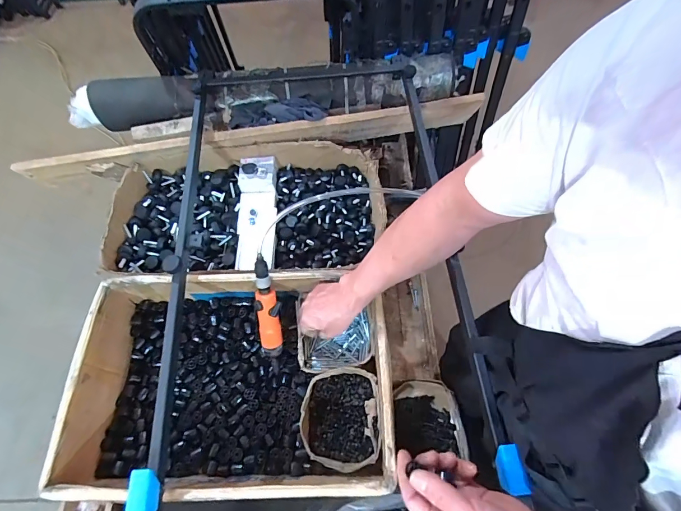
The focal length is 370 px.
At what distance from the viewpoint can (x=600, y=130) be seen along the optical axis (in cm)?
23.5

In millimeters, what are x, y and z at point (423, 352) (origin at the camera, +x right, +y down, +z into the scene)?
(185, 217, 836)

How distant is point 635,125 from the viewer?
218 mm

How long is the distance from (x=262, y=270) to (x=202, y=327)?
0.709 ft

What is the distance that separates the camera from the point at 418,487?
418mm

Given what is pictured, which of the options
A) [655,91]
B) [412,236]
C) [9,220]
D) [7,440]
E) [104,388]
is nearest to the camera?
[655,91]

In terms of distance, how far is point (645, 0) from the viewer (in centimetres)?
21.9

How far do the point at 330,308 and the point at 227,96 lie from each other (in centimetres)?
60.4

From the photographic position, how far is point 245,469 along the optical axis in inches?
25.76

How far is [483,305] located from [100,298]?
906mm

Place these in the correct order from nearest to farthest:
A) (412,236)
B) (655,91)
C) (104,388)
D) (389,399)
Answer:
(655,91) < (412,236) < (389,399) < (104,388)

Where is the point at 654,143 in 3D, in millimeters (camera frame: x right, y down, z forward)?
(181, -65, 216)

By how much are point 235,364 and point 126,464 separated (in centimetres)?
24.1

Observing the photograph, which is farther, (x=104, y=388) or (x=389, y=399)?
(x=104, y=388)

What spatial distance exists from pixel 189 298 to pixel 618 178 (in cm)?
73.6

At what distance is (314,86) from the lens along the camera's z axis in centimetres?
86.3

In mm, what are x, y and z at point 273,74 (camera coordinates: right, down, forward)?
(-163, -437, 863)

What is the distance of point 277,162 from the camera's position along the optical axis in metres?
0.90

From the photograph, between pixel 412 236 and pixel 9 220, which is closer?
pixel 412 236

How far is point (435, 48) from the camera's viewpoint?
2.967ft

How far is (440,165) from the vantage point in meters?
1.37

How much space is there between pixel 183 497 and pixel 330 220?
57.1 cm

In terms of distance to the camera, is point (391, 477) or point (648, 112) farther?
point (391, 477)
